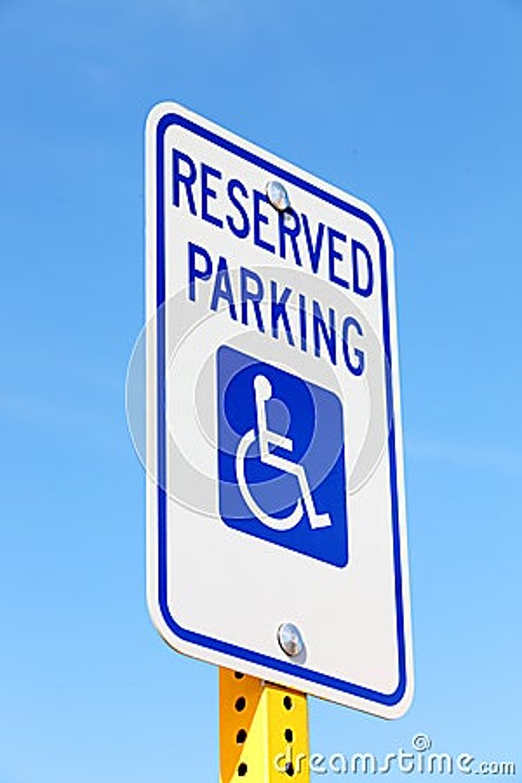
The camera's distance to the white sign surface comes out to one hundred ninety-six centimetres.
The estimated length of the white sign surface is forty-six centimetres.
